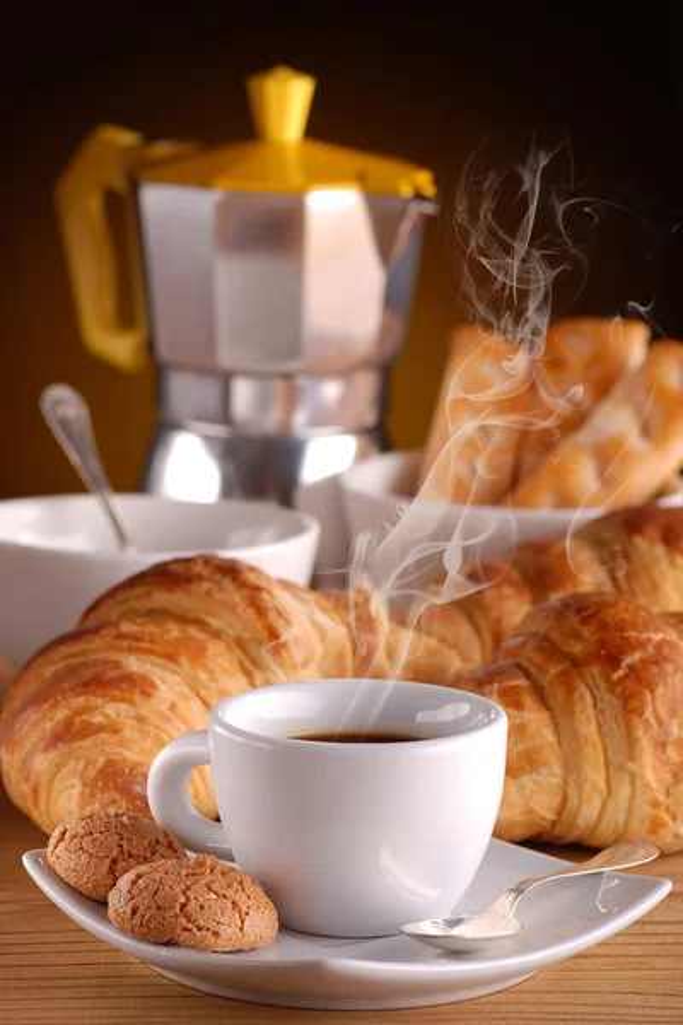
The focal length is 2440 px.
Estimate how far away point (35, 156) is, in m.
1.19
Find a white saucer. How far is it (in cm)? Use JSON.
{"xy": [393, 954], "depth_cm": 57.6}
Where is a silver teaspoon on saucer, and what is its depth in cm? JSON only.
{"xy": [507, 902], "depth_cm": 59.1}
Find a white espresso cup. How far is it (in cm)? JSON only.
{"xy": [344, 796], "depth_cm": 57.6}
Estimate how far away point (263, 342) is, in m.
0.93
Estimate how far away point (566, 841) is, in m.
0.67
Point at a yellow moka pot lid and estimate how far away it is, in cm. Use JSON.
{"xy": [291, 152], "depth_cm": 94.3}
